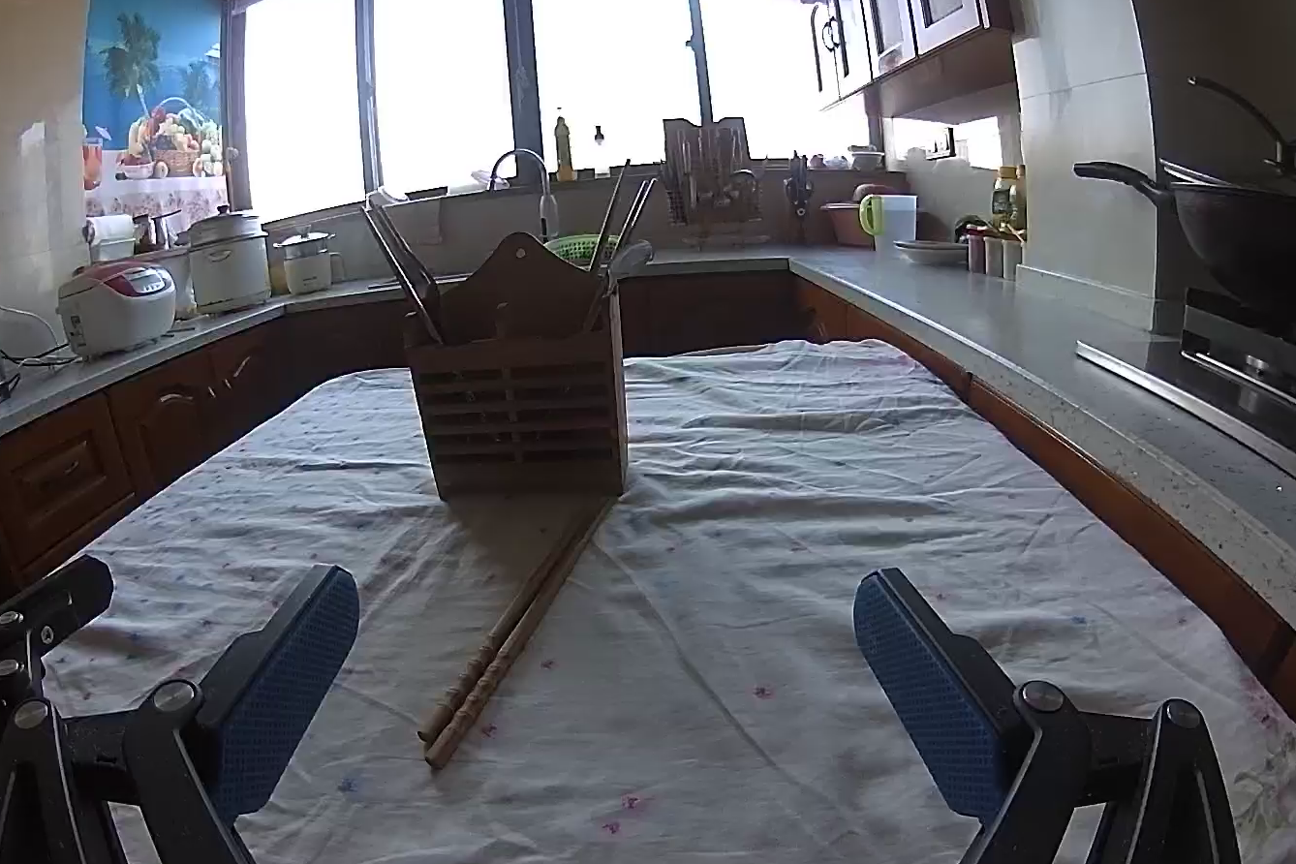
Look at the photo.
<question>If the image centre were the origin and the x-axis pointed right, would the rice cooker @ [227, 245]'s x value be negative or positive?</question>
<answer>Negative.</answer>
<question>If this photo were printed on thin paper and viewed from the back against a light, which side would the rice cooker be on, right or left?</question>
<answer>Right.</answer>
